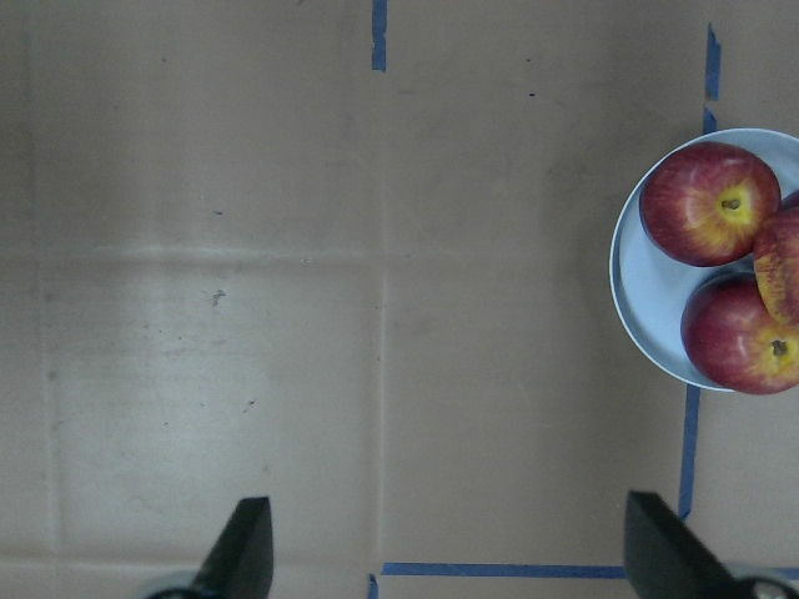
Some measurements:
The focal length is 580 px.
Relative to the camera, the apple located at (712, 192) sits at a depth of 0.343 meters.
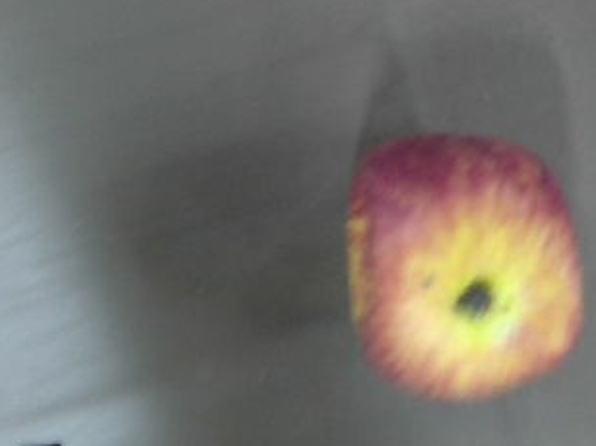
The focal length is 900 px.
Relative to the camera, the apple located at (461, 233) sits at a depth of 0.234 meters.
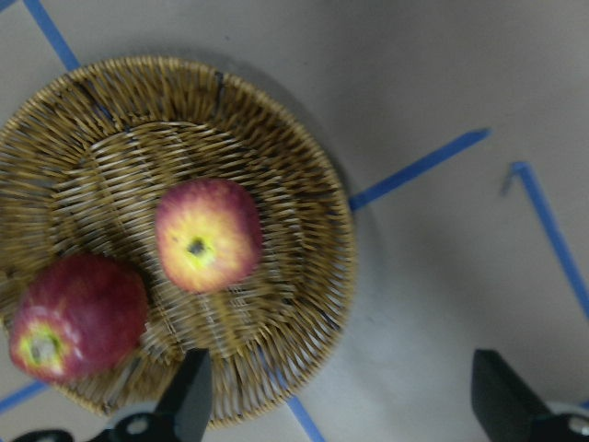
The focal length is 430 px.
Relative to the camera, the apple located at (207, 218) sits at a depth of 0.238 meters.
